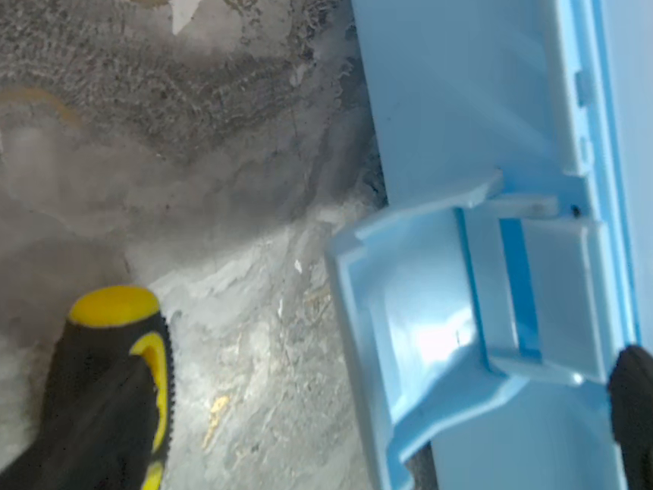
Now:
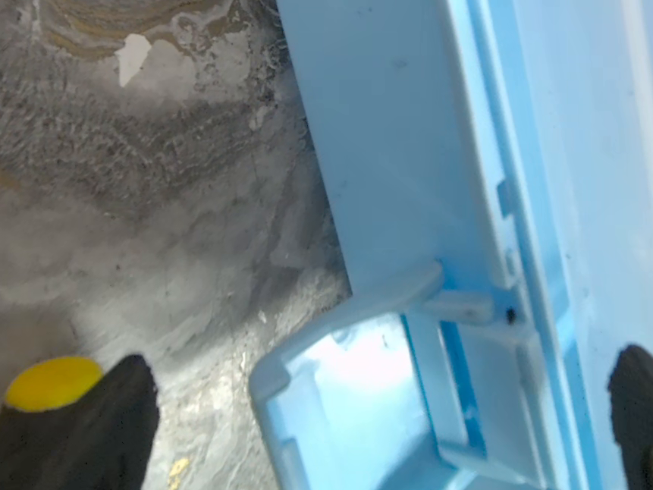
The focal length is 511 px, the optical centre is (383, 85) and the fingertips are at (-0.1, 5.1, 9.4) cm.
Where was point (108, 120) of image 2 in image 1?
[162, 66]
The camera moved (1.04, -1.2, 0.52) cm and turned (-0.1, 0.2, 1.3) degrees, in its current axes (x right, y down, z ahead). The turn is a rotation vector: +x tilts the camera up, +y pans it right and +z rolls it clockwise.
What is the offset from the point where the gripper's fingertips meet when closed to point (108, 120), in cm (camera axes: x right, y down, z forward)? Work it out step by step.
Match in image 1: (162, 66)
Lens distortion: small
With the camera's turn undone = (162, 66) rotated by (0.1, -0.2, -1.3) degrees = (159, 70)
Disparity in x = 159 - 108 = 51 px
Pixels from centre = 159 - 383 = -224 px
Depth = (focal length * move right - pixels from centre * move ahead) / disparity = (511 * 1.04 - (-224) * 0.52) / 51 = (531.44 - (-116.48)) / 51 = 647.92 / 51 = 12.7 cm
Right of the camera = (x - centre x) * depth / focal length = (108 - 383) * 12.7 / 511 = -6.8 cm
Down from the camera = (y - centre y) * depth / focal length = (120 - 85) * 12.7 / 511 = 0.9 cm
Offset = (right, down, depth) - fingertips = (-6.8, 0.9, 12.7) - (-0.1, 5.1, 9.4) = (-6.7, -4.2, 3.3) cm
Is that point where the fingertips would close? no
